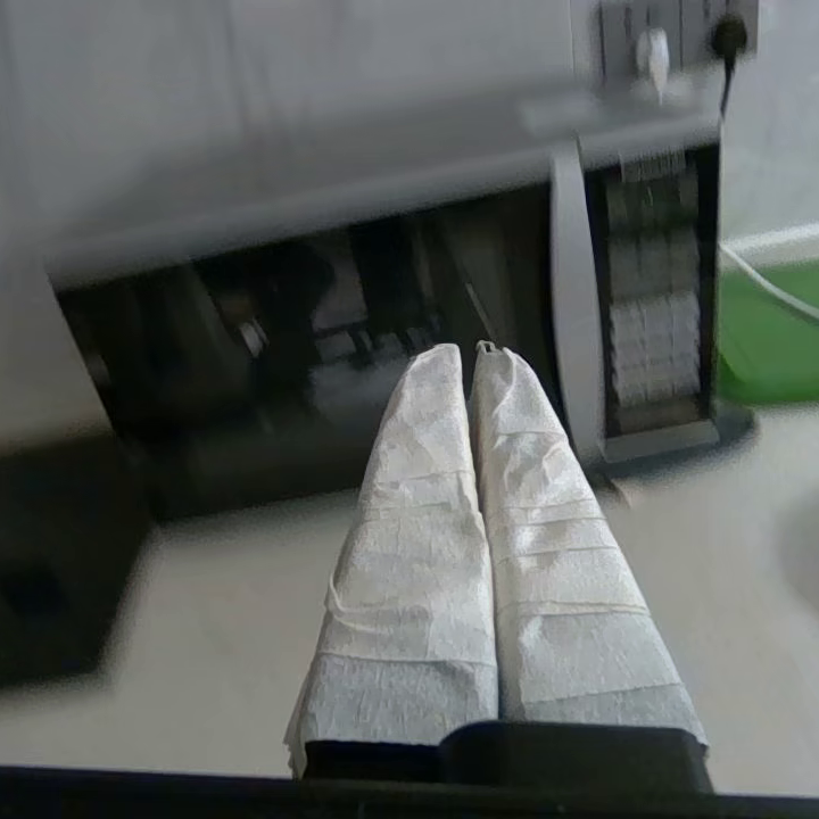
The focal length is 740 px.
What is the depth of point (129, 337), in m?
0.545
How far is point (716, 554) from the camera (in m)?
0.545
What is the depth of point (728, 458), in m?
0.635
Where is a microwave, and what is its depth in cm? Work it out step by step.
Location: (493, 217)
Endpoints: (72, 335), (714, 261)
Apparent span = sqrt((714 - 72)^2 + (335 - 261)^2) = 646 px
Physical span ≈ 47.1 cm
Depth = focal length * physical span / apparent span = 740 * 47.1 / 646 = 54.0 cm
